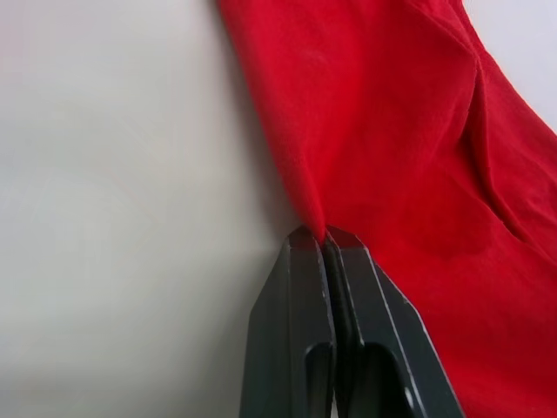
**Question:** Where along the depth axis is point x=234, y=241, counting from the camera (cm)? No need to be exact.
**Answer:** 9

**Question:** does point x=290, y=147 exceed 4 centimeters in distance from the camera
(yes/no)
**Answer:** Yes.

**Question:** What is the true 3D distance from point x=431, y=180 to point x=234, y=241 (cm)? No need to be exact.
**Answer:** 7

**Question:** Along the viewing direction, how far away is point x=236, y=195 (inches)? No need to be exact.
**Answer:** 4

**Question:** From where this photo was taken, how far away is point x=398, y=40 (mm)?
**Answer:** 127

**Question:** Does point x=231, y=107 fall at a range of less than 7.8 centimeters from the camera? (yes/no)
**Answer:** No.

